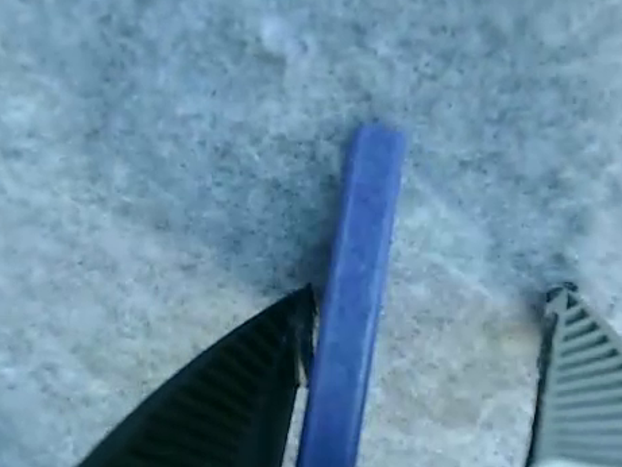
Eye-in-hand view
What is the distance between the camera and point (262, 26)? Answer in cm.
About 9.4 centimeters from the camera.

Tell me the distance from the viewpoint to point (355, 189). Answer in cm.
Estimated at 9.9 centimeters.

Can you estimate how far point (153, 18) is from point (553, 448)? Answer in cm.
About 8.6 centimeters, straight-line.

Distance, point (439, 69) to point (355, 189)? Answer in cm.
Roughly 2.3 centimeters in a straight line.

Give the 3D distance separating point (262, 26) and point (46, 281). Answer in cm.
About 6.8 centimeters apart.

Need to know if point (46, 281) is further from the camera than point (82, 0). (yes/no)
Yes

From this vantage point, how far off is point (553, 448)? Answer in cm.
Point (553, 448) sits about 8.1 centimeters away.

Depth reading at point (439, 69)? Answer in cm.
Somewhere near 9.5 centimeters.

